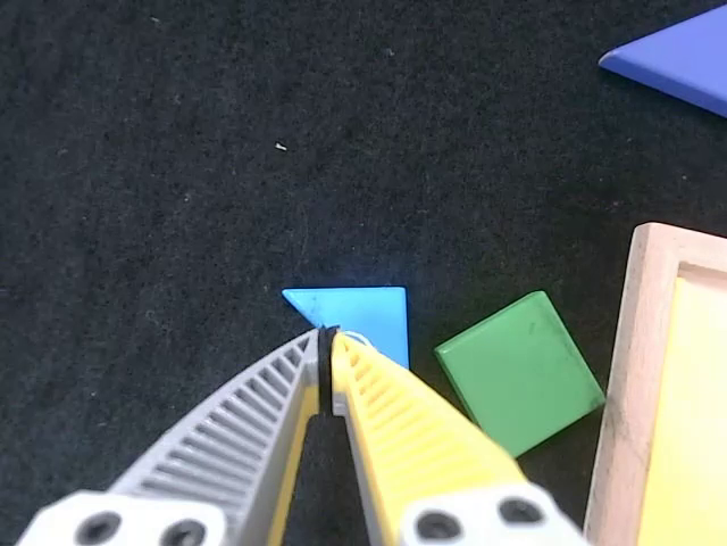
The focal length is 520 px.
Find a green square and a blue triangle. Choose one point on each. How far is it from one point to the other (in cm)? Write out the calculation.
Green square: pixel (524, 381), depth ≈ 14.1 cm
Blue triangle: pixel (369, 312), depth ≈ 14.1 cm
Gap in the image plane ≈ 4.6 cm
Depth gap = 14.1 − 14.1 = 0.0 cm
Straight-line distance = √(gap in the image plane² + depth gap²) = √(4.6² + 0.0²) = 4.6 cm
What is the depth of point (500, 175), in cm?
15.6
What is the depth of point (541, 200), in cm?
15.5
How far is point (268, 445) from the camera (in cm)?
9.0
